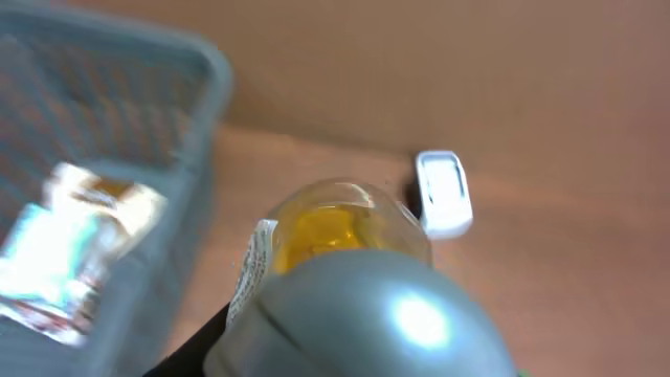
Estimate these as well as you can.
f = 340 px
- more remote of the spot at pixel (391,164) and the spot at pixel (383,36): The spot at pixel (391,164).
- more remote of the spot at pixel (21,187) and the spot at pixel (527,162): The spot at pixel (527,162).
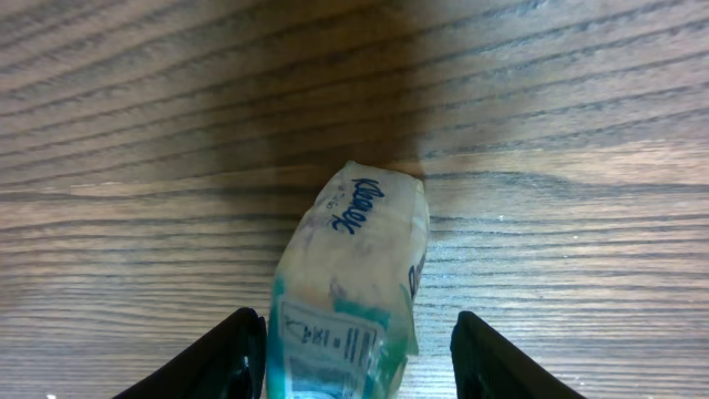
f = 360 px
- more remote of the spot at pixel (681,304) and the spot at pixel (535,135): The spot at pixel (681,304).
